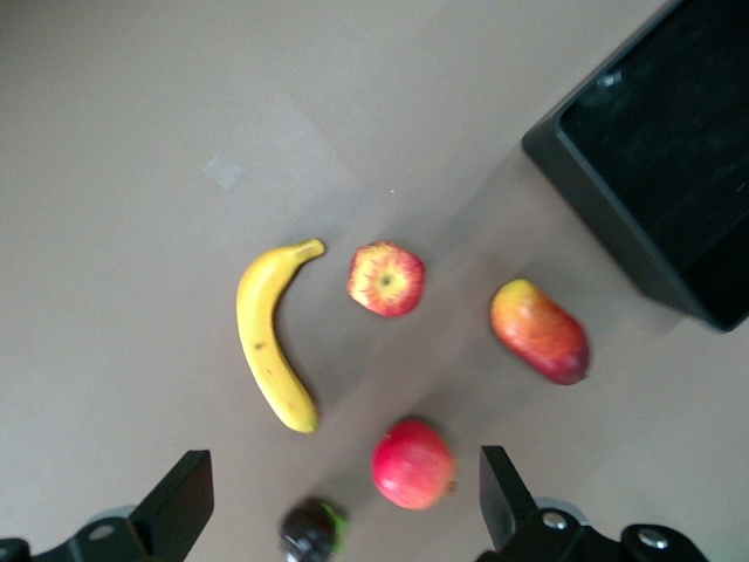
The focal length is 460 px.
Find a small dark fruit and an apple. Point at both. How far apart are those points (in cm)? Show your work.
Small dark fruit: pixel (310, 530), depth: about 43.8 cm
Apple: pixel (385, 280), depth: about 39.1 cm
Offset across the image: about 25.3 cm
Depth offset = 43.8 - 39.1 = 4.7 cm
Distance = sqrt(offset across the image^2 + depth offset^2) = sqrt(25.3^2 + 4.7^2) = 25.7 cm
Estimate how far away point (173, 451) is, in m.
0.463
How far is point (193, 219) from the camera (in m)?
0.429
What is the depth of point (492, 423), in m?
0.484
